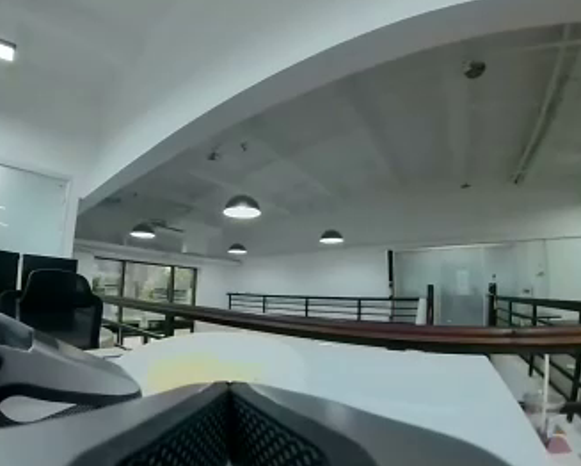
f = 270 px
distance between the surface at (363, 208) and the surface at (358, 107) - 3.04 m.
lens-to-surface at (358, 107) distance - 3.43 m.
the surface at (221, 86) depth value - 1.52 m.
camera depth of the surface at (374, 144) - 4.25 m.
greater camera distance (the surface at (375, 271), the surface at (416, 168)) - The surface at (375, 271).
